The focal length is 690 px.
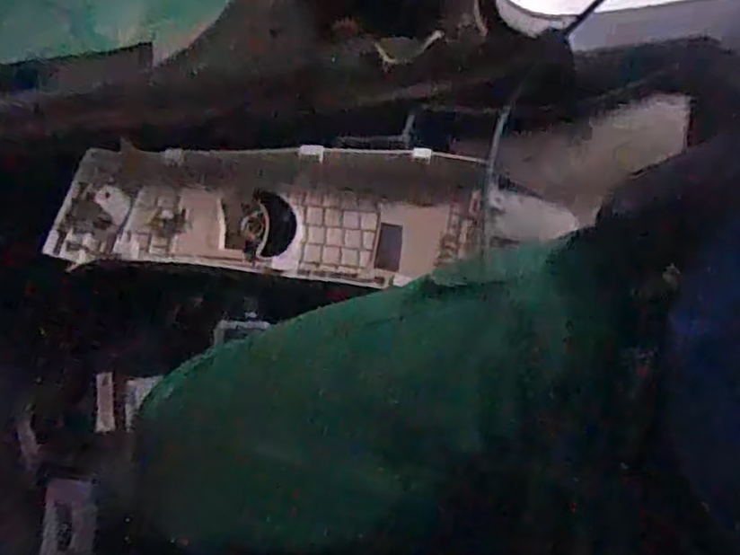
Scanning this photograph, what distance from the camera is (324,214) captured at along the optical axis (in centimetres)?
74.9

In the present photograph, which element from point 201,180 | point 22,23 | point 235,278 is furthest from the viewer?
point 22,23

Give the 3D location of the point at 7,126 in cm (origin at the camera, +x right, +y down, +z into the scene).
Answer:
(-38.3, -16.0, 72.7)

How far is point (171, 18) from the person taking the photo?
1228 mm

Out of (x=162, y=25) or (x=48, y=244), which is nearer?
(x=48, y=244)

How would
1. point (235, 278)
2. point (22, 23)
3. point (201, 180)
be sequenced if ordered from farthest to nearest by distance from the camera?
point (22, 23), point (201, 180), point (235, 278)

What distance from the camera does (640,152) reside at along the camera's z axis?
785 millimetres

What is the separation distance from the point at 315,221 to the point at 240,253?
9.0 centimetres

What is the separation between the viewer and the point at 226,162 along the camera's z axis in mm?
735

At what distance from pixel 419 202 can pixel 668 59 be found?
303mm

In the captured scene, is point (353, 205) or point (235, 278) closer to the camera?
point (235, 278)

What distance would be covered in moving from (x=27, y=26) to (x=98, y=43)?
0.12 meters

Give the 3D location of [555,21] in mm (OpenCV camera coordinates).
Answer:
(199, -275, 737)

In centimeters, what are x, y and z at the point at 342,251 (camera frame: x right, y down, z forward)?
(-2.9, -2.7, 73.4)

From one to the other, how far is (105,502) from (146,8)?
2.929 ft

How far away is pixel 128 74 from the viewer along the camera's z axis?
73.6 centimetres

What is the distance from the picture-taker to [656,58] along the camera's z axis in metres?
0.73

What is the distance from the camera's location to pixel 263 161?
2.432ft

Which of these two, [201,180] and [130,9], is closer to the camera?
[201,180]

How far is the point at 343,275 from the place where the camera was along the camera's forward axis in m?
0.72

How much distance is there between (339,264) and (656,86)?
15.64 inches

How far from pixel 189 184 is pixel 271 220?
0.10 metres

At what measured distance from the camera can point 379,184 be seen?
2.444 feet
